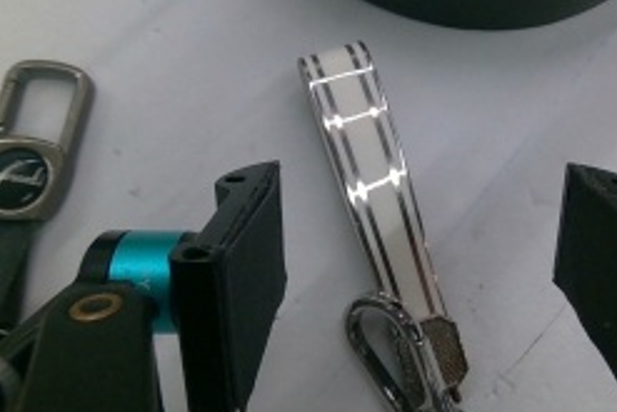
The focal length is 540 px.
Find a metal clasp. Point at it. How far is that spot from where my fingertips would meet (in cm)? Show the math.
Where the fingertips would meet: at (416, 213), depth: about 11.4 cm
Metal clasp: at (21, 161), depth: about 13.3 cm
Forward = object depth - fingertip depth = 13.3 - 11.4 = 1.9 cm
Right of the fingertips: about -9.6 cm
Down from the fingertips: about -1.2 cm
Straight-line distance = sqrt(forward^2 + right^2 + down^2) = sqrt(1.9^2 + (-9.6)^2 + (-1.2)^2) = 9.9 cm
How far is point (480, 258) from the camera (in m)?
0.147
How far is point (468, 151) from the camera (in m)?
0.152
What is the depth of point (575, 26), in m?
0.163
